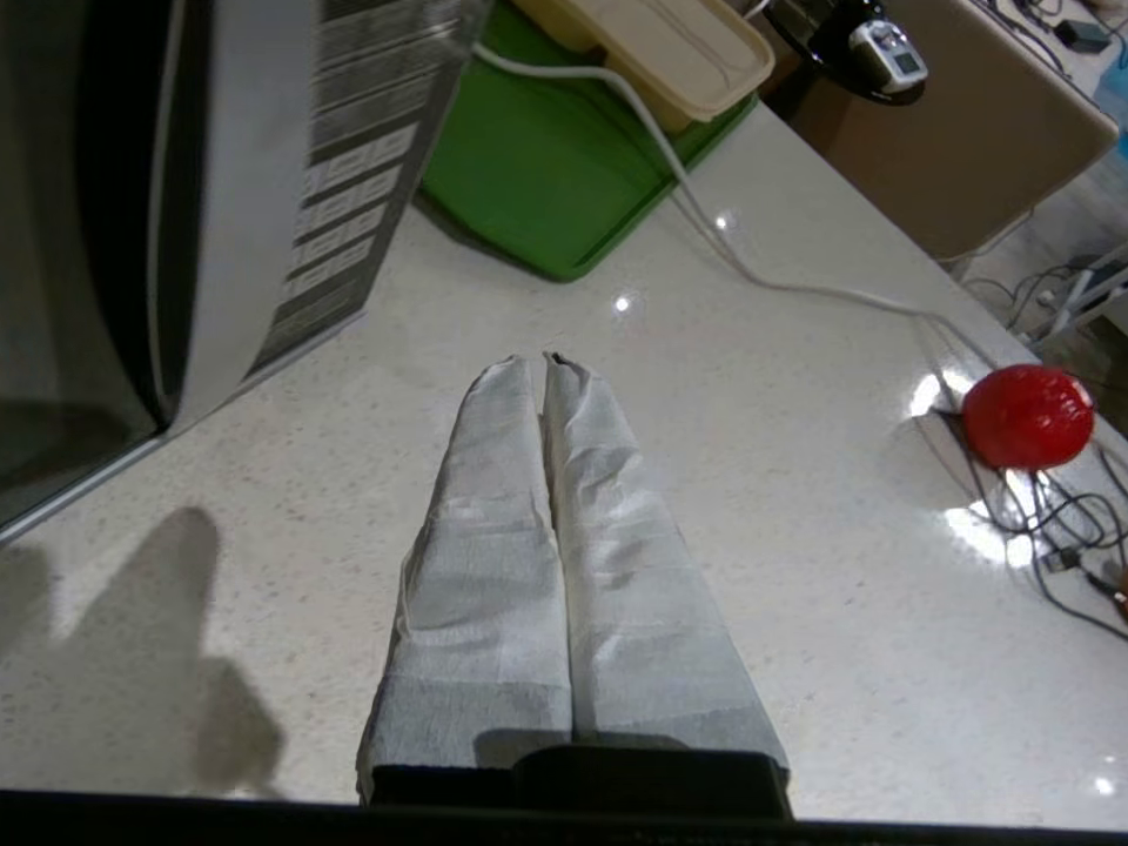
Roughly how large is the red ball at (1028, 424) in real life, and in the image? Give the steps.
Real size ≈ 7.5 cm
Endpoints: (1028, 364), (1028, 469)
Size in pixels = 469 − 364 = 105 px
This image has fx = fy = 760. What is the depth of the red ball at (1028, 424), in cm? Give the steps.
Depth = focal length × real size / size in pixels = 760 × 7.5 / 105 = 54.3 cm
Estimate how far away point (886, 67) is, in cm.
139.6
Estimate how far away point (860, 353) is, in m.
0.559
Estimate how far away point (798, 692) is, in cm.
40.2
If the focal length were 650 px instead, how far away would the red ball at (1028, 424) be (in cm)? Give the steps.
Depth = focal length × real size / size in pixels = 650 × 7.5 / 105 = 46.4 cm
